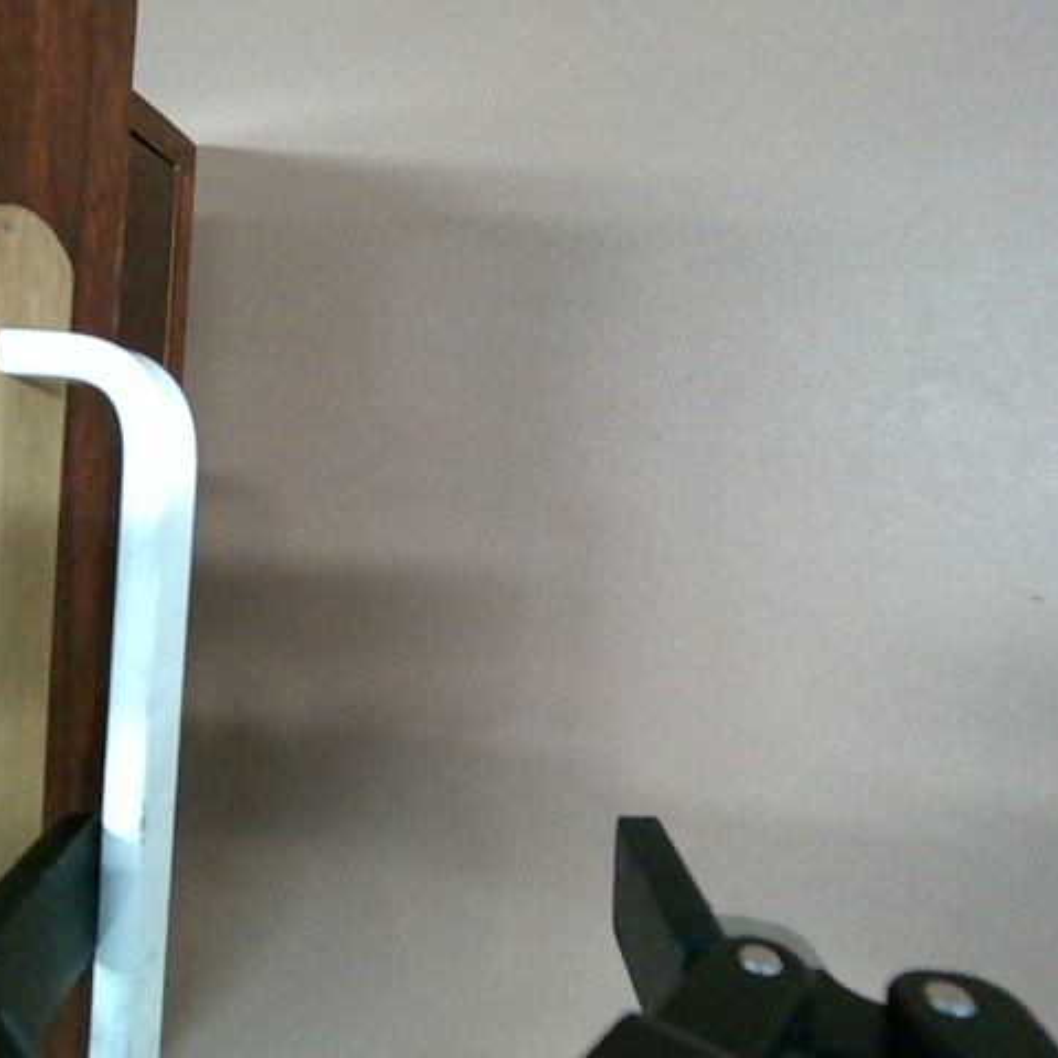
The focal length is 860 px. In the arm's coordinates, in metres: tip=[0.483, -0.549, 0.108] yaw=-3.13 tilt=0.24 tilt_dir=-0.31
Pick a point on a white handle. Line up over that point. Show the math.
White handle: pixel (157, 428)
Spot straight below the gripper: (467, 724)
Error right in the image: about -0.020 m
Error up in the image: about 0.080 m
Image right, in the arm's axes = (cos(yaw), sin(yaw)) = (cos(-3.13), sin(-3.13)) = (-1.000, -0.012)
Image up, in the arm's axes = (-sin(yaw), cos(yaw)) = (0.012, -1.000)
Move = error right * image right + error up * image up = -0.020 * (-1.000, -0.012) + 0.080 * (0.012, -1.000) = (0.021, -0.080) m
Goal = tip + move = (0.483, -0.549) + (0.021, -0.080) = (0.504, -0.629) m
Length of the move = sqrt(0.021^2 + (-0.080)^2) = 0.083 m
Lined up before the move (within 0.02 m)? 0.083 >= 0.02, so no
